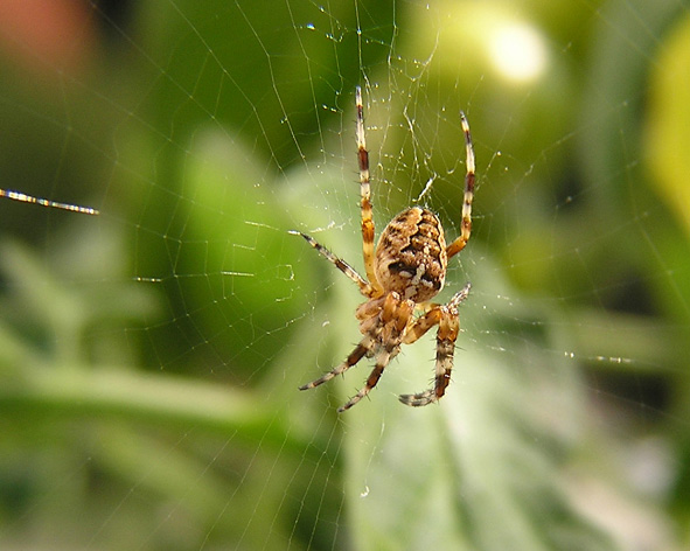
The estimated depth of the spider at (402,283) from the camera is 9.6 cm.
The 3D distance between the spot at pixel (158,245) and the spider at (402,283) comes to 2.3 cm.
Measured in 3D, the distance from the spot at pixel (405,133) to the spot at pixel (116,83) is 2.6 cm.
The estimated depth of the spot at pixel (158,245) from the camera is 8.3 cm.
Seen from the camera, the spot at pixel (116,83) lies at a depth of 9.5 cm.
